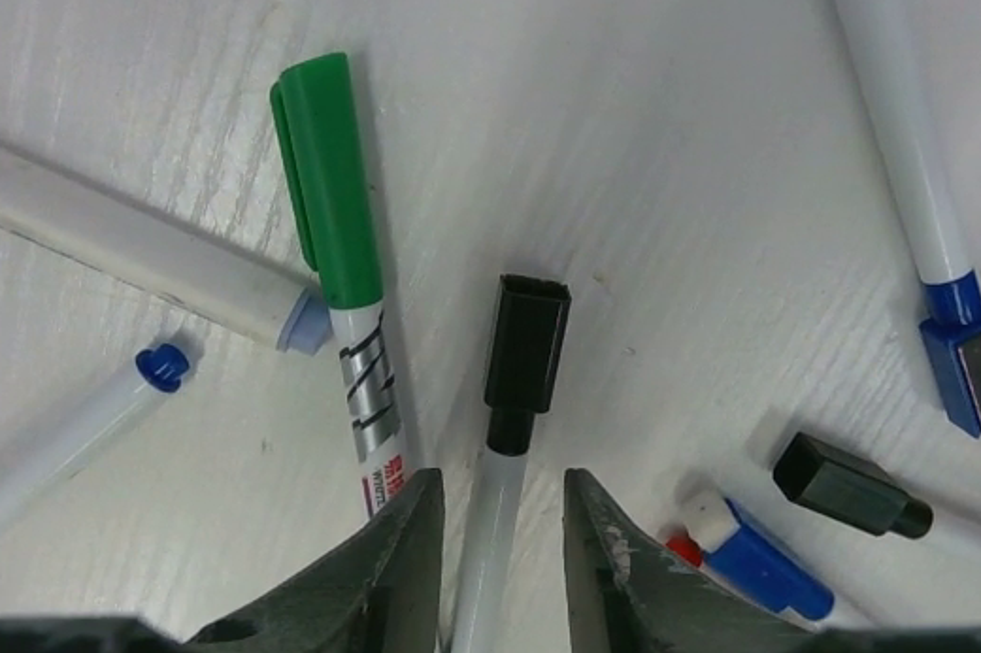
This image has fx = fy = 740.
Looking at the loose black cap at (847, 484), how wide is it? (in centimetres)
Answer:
1.4 centimetres
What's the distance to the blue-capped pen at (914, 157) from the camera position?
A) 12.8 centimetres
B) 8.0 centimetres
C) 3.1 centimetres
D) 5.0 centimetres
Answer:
A)
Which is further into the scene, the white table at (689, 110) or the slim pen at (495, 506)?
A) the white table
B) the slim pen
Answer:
B)
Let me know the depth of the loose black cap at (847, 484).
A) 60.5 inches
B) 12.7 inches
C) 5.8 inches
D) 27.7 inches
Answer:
C)
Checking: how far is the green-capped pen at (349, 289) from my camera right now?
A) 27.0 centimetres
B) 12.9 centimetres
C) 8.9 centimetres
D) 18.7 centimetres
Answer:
B)
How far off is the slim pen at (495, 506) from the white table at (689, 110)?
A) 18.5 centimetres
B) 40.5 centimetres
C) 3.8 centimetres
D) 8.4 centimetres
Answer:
D)
